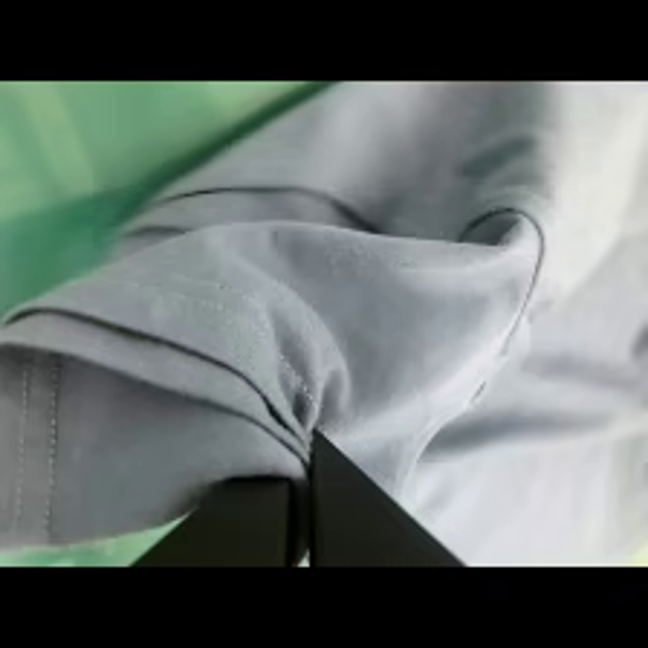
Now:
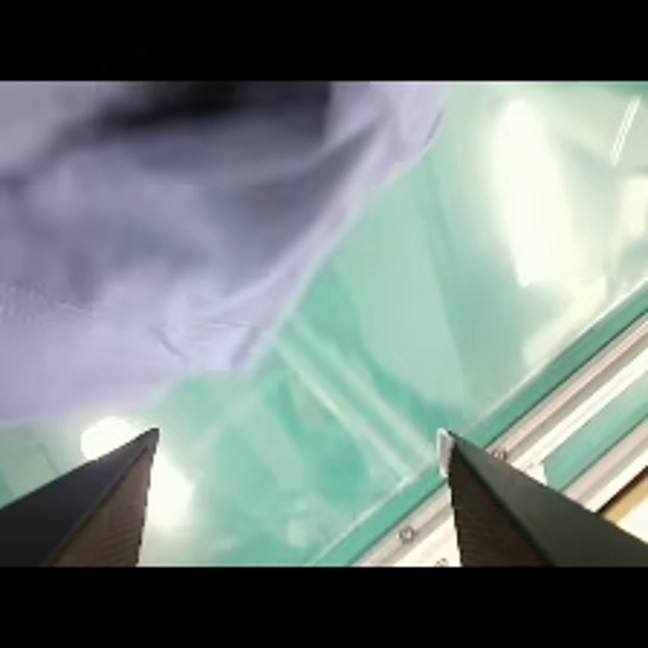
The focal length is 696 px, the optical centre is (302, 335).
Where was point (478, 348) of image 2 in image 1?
out of view
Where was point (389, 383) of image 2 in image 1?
out of view
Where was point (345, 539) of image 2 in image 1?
out of view
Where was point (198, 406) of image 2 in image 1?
out of view
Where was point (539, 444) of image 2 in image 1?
out of view
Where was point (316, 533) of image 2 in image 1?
out of view
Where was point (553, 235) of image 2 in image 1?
out of view
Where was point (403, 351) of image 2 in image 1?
out of view
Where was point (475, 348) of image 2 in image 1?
out of view
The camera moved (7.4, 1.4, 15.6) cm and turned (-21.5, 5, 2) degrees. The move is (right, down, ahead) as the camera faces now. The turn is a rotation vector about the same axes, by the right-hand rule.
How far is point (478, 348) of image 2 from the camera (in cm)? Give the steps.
Match in image 1: out of view, so can't triangulate
Estimated depth ≈ 35.2 cm
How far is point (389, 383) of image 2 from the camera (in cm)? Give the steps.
Match in image 1: out of view, so can't triangulate
Estimated depth ≈ 33.0 cm
